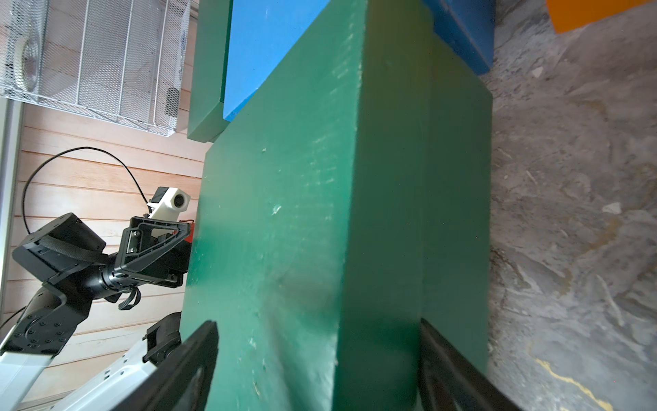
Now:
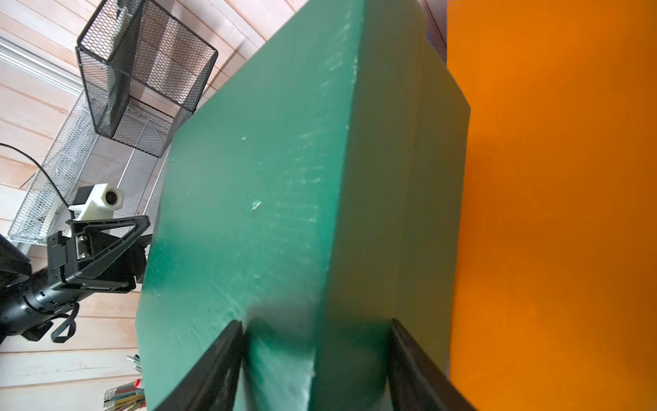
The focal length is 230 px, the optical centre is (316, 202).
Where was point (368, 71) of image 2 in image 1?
moved
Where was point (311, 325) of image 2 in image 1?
moved
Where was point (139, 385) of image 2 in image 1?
hidden
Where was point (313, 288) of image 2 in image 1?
moved
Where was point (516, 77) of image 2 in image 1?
out of view
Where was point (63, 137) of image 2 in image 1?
out of view
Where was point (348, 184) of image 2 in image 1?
moved
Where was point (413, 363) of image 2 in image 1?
on the gripper
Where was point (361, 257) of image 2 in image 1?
moved
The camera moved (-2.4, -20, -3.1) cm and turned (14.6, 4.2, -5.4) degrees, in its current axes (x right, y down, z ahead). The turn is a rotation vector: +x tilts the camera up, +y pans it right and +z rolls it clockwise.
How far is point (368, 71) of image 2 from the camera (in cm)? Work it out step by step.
Same point in image 1: it moved, so can't triangulate
Depth ≈ 7.1 cm
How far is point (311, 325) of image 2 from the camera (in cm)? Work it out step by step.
Same point in image 1: it moved, so can't triangulate
Depth ≈ 6.7 cm
